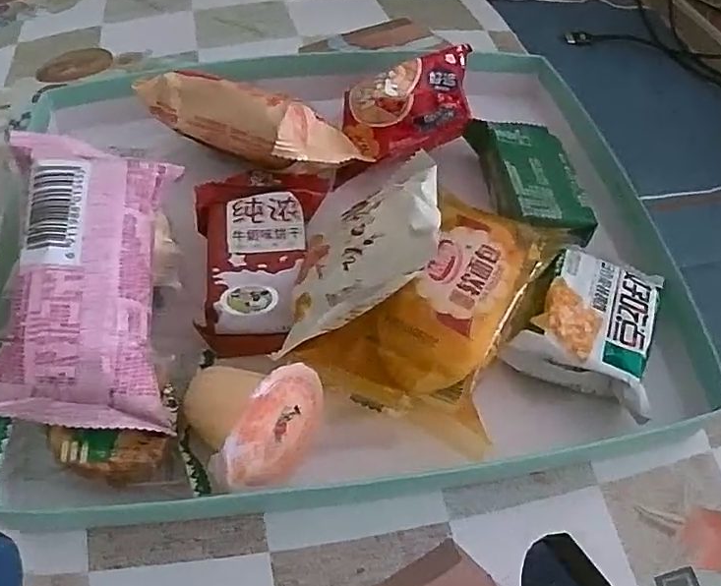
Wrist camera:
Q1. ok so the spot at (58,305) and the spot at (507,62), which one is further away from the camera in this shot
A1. spot at (507,62)

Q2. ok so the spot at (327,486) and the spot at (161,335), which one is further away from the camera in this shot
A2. spot at (161,335)

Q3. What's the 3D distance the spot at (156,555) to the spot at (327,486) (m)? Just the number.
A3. 0.07

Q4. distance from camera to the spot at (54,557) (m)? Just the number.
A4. 0.18

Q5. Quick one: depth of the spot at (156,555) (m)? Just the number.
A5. 0.19

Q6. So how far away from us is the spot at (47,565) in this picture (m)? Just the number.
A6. 0.18

